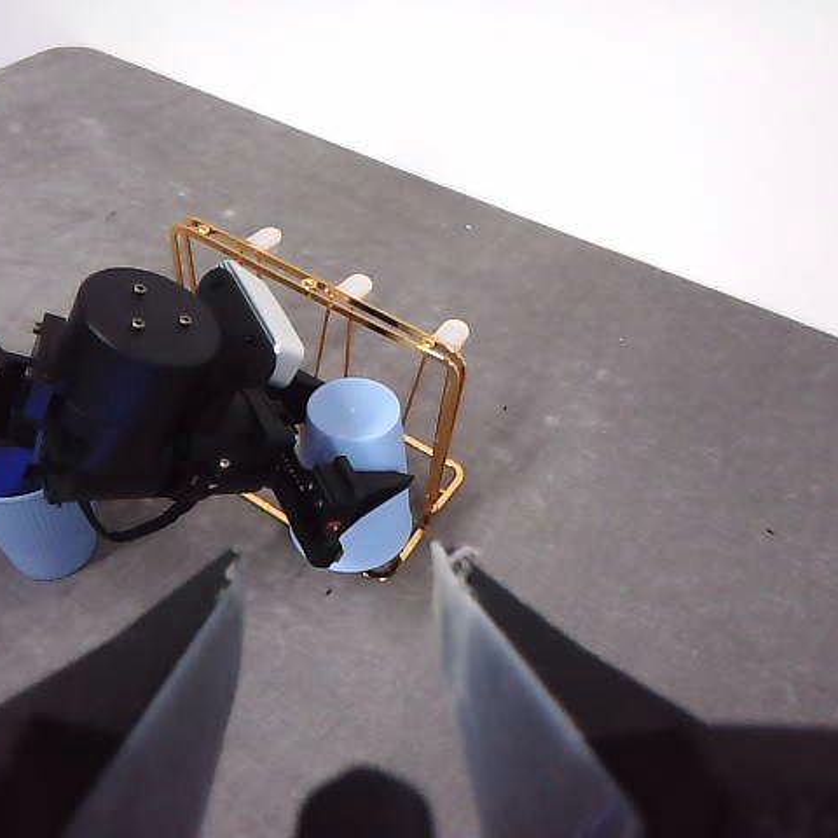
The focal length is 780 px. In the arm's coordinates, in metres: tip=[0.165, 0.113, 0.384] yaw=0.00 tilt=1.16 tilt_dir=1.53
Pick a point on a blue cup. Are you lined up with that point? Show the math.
Blue cup: at (353, 418)
Where the gripper would land if lowered vertically: below the image
Error right in the image ≈ 0.020 m
Error up in the image ≈ 0.236 m
Image right, in the arm's axes = (cos(yaw), sin(yaw)) = (cos(0.00), sin(0.00)) = (1.000, 0.000)
Image up, in the arm's axes = (-sin(yaw), cos(yaw)) = (0.000, 1.000)
Move = error right × image right + error up × image up = 0.020 × (1.000, 0.000) + 0.236 × (0.000, 1.000) = (0.020, 0.236) m
New position = tip + move = (0.165, 0.113) + (0.020, 0.236) = (0.185, 0.349) m
Distance to move = √(0.020² + 0.236²) = 0.237 m
Lined up (within 0.02 m)? 0.237 ≥ 0.02, so no
